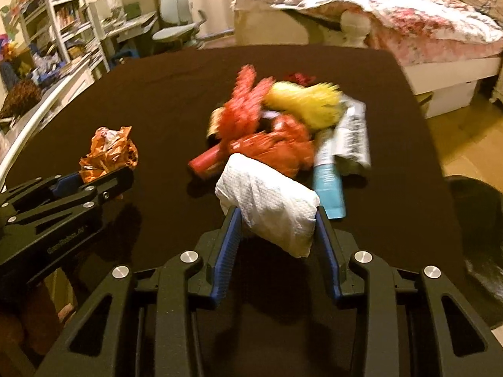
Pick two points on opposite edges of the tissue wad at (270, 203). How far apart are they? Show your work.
Real size ≈ 3.3 cm
Opposite edges: (253, 232), (286, 177)
Size in the image = √((286 − 253)² + (232 − 177)²) = 64 px
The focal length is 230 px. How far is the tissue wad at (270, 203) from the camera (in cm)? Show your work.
Depth = focal length × real size ÷ size in the image = 230 × 3.3 ÷ 64 = 11.9 cm
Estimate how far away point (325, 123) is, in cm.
21.5
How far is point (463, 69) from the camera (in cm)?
92.7
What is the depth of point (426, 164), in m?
0.194
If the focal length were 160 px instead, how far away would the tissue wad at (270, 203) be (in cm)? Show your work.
Depth = focal length × real size ÷ size in the image = 160 × 3.3 ÷ 64 = 8.2 cm
